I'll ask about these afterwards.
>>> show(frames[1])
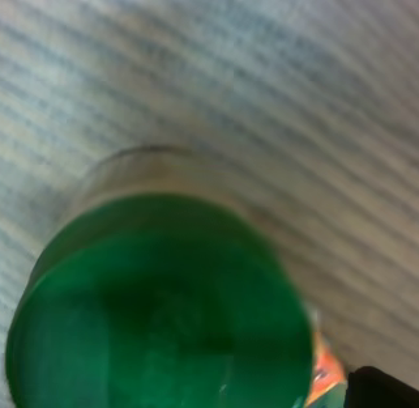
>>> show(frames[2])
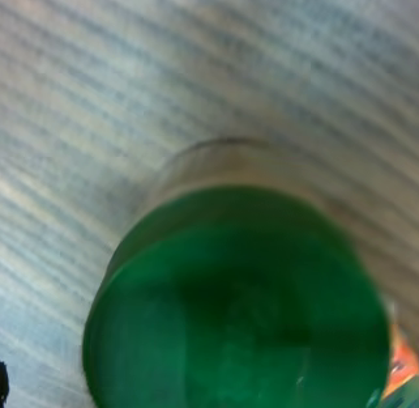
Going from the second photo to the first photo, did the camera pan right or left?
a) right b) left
a)
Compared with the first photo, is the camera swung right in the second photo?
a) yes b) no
b)
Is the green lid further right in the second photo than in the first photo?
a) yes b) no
a)
